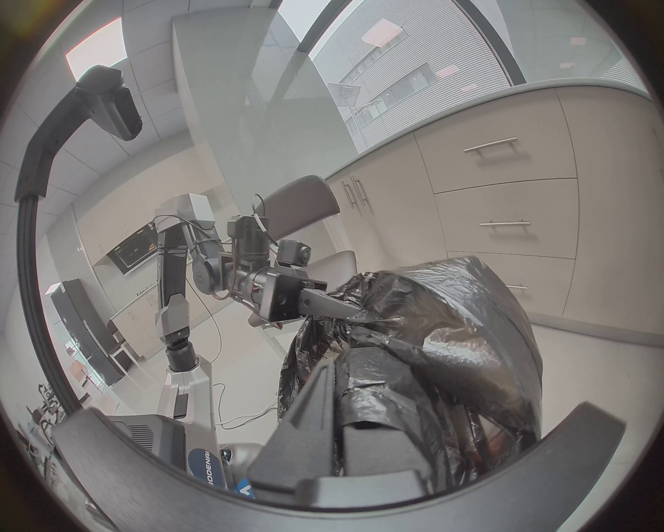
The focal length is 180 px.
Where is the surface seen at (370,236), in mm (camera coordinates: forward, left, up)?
(929, -203, 162)

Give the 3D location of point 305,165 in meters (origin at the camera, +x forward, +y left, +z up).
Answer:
(1.117, 0.182, 0.690)

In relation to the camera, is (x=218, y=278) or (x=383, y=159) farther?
(x=383, y=159)

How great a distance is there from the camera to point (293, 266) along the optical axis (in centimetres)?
21.7

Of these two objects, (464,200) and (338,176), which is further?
(338,176)

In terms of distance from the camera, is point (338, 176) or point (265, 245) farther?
point (338, 176)

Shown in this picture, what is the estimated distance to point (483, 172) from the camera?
0.374 meters

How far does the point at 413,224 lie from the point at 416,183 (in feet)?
0.564

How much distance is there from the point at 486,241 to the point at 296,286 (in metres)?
0.618

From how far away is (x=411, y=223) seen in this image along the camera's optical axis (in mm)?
688

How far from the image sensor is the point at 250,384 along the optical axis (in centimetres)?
83.4

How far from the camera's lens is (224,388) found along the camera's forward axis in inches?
33.47

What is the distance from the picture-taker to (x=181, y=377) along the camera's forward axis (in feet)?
1.091

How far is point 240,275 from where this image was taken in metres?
0.230

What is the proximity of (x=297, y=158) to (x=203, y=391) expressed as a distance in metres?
1.291

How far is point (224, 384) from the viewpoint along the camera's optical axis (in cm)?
88.5

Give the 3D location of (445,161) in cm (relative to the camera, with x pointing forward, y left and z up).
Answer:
(44.8, -34.9, 32.3)

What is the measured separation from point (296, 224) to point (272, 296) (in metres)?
0.648

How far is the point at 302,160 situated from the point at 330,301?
121.1cm

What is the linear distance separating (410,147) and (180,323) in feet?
2.825

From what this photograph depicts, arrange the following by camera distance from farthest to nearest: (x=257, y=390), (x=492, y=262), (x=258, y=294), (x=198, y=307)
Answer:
(x=198, y=307), (x=257, y=390), (x=492, y=262), (x=258, y=294)

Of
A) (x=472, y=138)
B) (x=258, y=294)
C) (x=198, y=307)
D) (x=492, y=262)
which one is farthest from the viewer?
(x=198, y=307)

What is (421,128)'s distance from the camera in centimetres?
43.9
